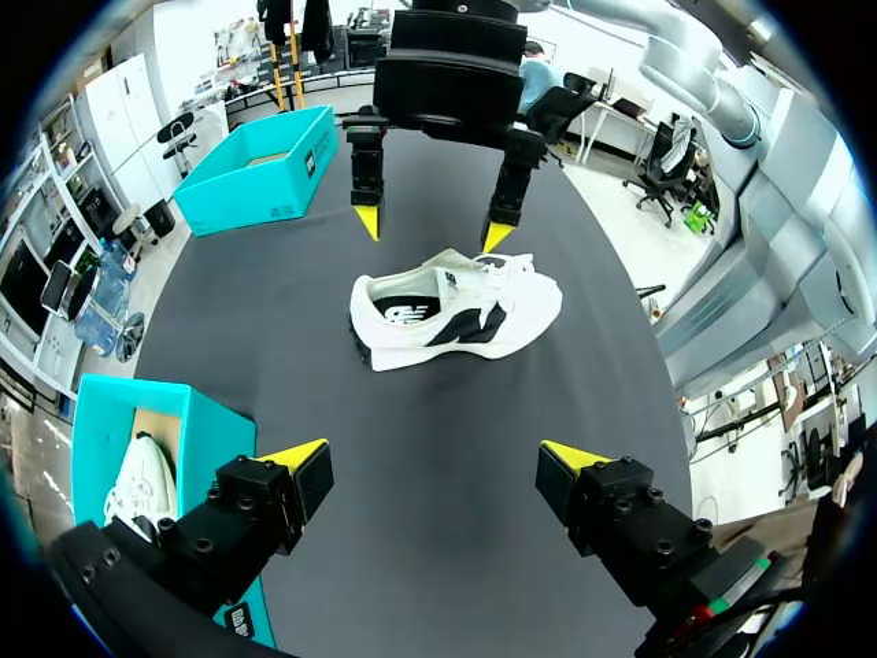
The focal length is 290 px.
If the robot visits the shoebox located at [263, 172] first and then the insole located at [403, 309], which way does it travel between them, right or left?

Right

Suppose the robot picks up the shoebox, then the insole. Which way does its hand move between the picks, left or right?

Right

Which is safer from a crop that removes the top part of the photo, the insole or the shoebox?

The insole

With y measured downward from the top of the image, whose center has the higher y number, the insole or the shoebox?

The insole

